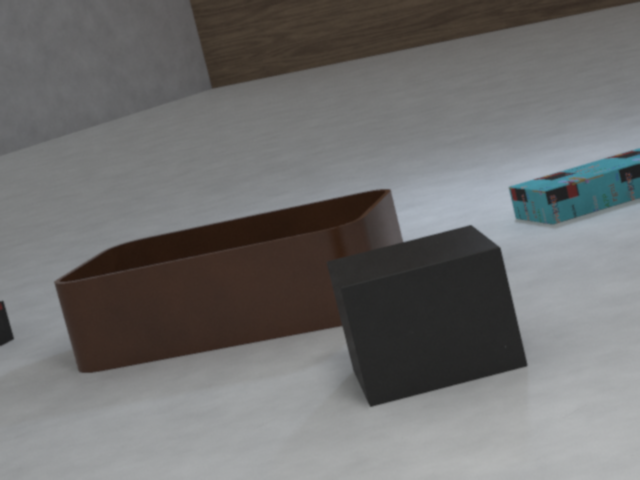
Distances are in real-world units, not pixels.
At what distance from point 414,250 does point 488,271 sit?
8.4 cm

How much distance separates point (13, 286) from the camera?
88.77 inches

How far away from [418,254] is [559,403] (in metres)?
0.19

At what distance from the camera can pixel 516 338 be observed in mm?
1204

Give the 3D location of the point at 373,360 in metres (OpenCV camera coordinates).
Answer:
(0.038, 0.087, 1.198)

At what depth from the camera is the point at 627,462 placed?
37.44 inches

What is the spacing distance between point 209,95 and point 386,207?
4022 millimetres

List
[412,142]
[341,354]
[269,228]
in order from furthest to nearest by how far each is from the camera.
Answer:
[412,142] → [269,228] → [341,354]

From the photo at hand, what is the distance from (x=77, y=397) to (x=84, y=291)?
11.7cm

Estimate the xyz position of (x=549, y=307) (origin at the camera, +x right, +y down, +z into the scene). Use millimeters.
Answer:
(189, 56, 1373)

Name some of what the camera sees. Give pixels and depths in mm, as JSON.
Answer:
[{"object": "bin", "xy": [219, 282], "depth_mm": 1514}]

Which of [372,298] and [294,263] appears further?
[294,263]

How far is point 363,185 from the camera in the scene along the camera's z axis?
2398 mm

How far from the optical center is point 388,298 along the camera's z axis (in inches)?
46.93

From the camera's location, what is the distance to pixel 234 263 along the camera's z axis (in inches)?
59.32

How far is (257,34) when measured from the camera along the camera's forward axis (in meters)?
5.75

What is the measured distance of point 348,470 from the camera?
1066 millimetres

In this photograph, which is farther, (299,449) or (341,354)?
(341,354)
